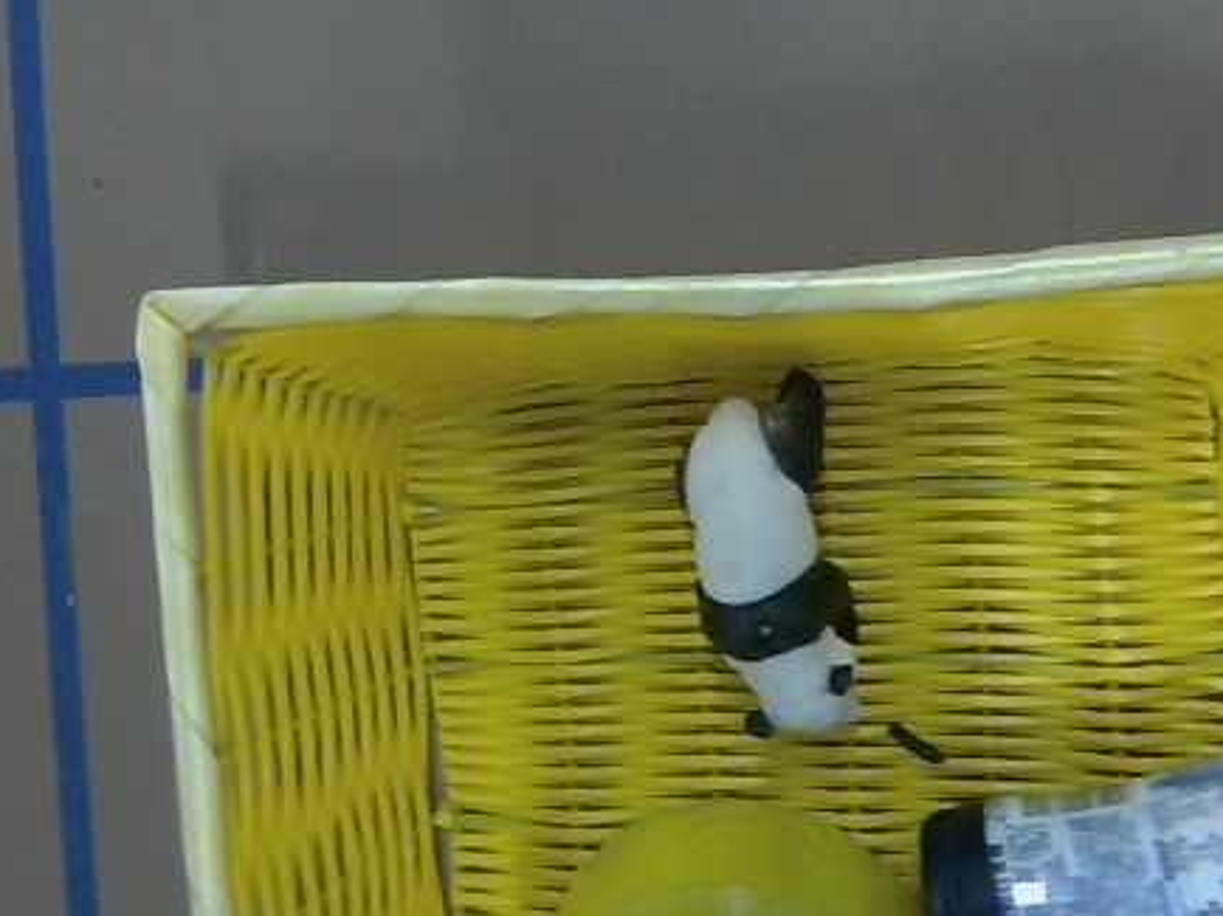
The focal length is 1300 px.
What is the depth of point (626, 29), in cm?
36.0
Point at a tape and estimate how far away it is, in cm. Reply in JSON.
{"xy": [728, 880], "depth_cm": 30.8}
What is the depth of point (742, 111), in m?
0.356
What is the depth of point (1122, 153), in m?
0.344
